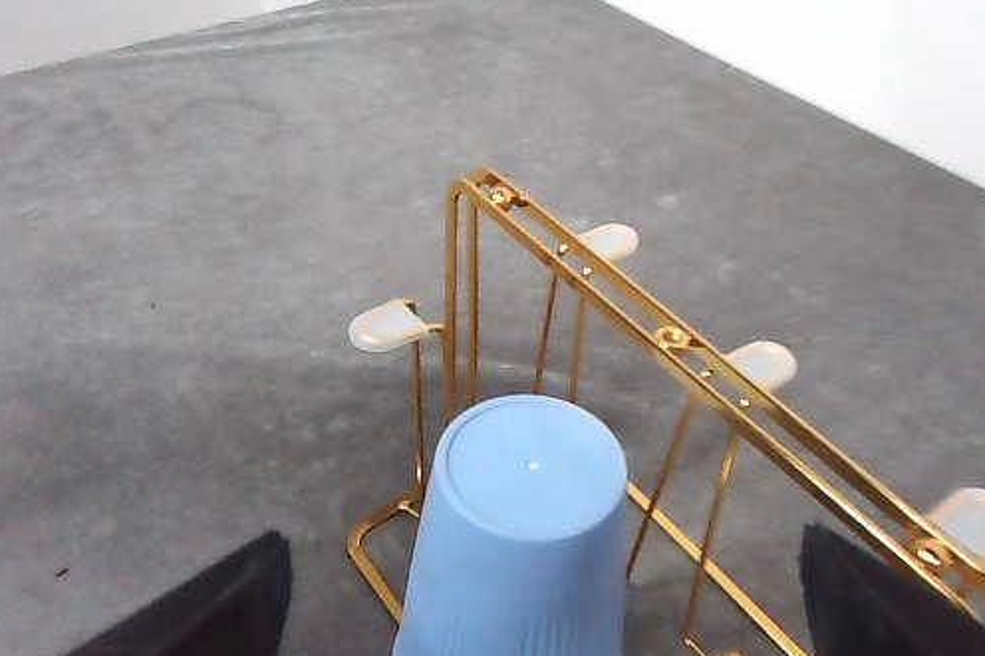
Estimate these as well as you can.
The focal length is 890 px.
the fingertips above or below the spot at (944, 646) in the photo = Above
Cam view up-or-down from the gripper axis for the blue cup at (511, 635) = Down
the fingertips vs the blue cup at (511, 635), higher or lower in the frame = Higher
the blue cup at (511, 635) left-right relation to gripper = Left
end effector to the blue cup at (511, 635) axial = 4.2 inches
